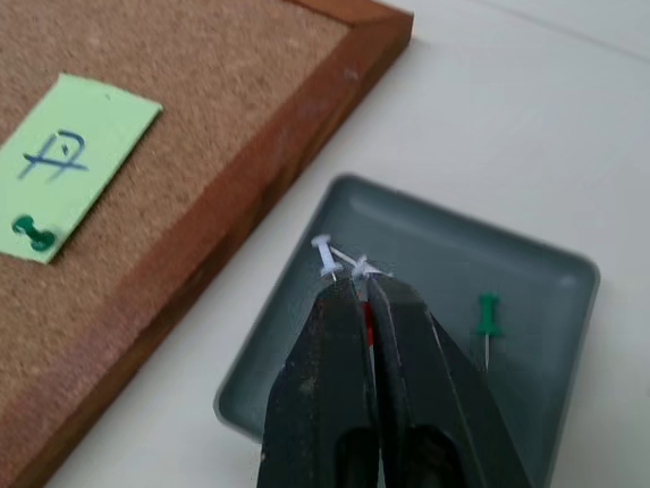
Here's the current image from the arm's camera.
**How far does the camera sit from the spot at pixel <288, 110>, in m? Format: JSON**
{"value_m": 0.168}

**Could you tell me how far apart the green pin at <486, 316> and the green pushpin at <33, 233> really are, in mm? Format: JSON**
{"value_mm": 150}

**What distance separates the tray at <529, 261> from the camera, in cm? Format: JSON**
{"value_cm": 14.5}

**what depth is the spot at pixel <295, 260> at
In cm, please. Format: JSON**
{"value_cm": 14.5}

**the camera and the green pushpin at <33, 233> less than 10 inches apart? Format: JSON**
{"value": true}

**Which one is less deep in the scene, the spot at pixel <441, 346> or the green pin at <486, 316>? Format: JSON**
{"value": "spot at pixel <441, 346>"}

